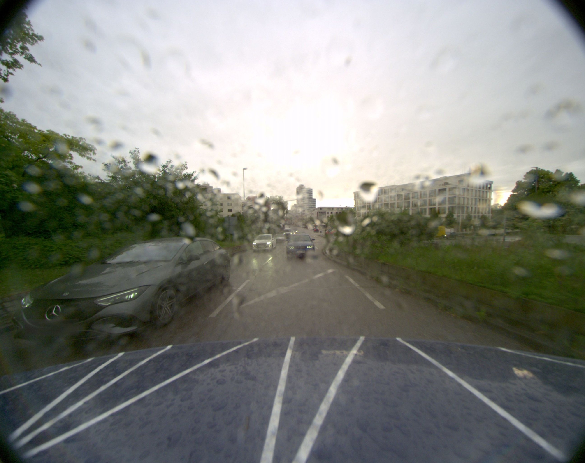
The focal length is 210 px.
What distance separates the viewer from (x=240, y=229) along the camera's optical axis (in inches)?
918

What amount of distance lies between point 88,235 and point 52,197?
5.26 feet

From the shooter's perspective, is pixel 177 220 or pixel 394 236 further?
pixel 177 220

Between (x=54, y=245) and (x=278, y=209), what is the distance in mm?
39716

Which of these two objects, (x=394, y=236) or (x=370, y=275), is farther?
(x=394, y=236)

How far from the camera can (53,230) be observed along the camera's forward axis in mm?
6926

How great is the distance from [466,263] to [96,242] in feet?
40.1

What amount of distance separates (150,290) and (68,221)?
23.2ft

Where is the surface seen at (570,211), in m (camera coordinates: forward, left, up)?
(15.63, -21.06, 1.66)

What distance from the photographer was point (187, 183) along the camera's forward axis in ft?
40.8

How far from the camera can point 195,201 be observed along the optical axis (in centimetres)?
1547

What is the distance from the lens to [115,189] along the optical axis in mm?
9007

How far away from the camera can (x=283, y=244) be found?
25686 mm

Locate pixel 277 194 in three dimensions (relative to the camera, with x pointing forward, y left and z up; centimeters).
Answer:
(4895, 379, 926)

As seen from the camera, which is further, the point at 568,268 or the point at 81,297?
the point at 568,268

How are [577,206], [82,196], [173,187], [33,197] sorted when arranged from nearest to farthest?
[33,197]
[82,196]
[173,187]
[577,206]

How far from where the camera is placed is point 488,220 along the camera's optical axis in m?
70.2

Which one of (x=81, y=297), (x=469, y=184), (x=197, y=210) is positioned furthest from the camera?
(x=469, y=184)

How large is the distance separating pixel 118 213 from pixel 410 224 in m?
13.4

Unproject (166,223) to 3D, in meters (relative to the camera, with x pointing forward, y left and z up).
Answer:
(12.06, 7.47, 0.61)

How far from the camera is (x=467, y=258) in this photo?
5.15m

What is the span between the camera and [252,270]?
9112 millimetres

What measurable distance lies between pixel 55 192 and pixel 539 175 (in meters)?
52.1
